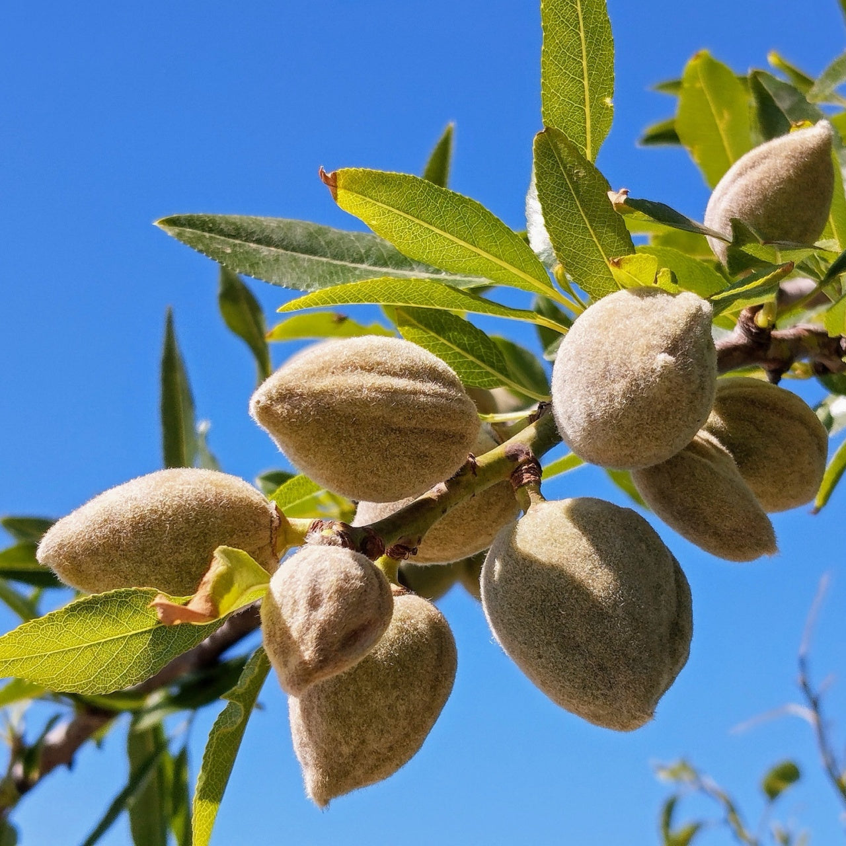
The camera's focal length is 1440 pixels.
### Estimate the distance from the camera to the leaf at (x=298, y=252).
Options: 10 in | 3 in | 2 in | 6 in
10 in

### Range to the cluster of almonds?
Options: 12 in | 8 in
8 in

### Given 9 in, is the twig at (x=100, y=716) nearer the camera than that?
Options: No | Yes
No

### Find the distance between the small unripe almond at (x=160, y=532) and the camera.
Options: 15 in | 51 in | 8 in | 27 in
8 in

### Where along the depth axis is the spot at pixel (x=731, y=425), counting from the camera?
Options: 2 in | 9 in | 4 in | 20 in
9 in

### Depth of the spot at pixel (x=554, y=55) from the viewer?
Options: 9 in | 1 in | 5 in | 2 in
9 in

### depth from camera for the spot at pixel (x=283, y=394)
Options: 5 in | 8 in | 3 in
8 in

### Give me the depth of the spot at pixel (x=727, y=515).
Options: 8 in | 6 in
8 in

